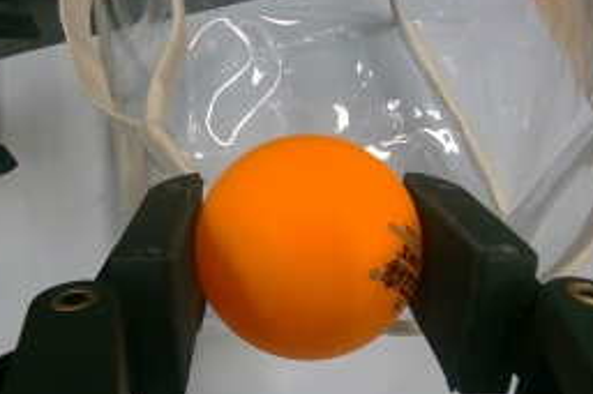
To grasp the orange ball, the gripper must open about 42 millimetres.
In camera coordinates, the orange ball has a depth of 87 millimetres.
